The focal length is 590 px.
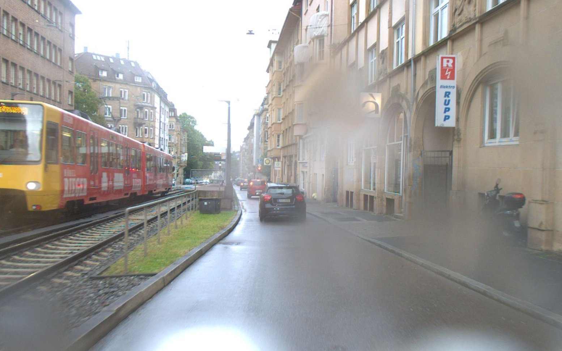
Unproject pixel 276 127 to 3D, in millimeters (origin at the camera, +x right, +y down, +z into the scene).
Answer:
(-539, -5962, 76376)

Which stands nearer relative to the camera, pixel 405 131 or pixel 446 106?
pixel 446 106

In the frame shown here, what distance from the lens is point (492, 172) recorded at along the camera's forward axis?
14506 millimetres

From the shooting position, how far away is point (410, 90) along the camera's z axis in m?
21.4

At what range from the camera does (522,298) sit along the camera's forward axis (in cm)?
756

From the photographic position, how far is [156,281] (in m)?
8.09

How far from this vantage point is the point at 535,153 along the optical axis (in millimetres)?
12231

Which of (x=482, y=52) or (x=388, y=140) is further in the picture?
(x=388, y=140)

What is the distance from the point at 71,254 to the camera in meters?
12.4

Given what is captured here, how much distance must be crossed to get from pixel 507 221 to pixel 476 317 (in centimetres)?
651

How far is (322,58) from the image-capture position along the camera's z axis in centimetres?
4265

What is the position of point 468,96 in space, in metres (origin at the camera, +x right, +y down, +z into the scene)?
(5.06, -2.01, 15.73)

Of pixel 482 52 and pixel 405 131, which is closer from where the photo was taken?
pixel 482 52

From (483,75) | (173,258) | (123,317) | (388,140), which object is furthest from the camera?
(388,140)

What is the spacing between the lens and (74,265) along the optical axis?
33.5ft

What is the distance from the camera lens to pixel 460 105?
16182 millimetres

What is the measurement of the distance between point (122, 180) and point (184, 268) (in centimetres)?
1916

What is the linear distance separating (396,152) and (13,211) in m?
15.2

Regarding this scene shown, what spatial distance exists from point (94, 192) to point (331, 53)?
827 inches

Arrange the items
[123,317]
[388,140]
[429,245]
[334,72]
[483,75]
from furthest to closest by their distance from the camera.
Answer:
[334,72], [388,140], [483,75], [429,245], [123,317]

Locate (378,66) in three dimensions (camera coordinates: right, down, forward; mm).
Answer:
(4343, -4598, 25990)

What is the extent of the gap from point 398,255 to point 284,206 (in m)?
9.39

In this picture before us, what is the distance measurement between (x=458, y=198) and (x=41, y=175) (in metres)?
11.8
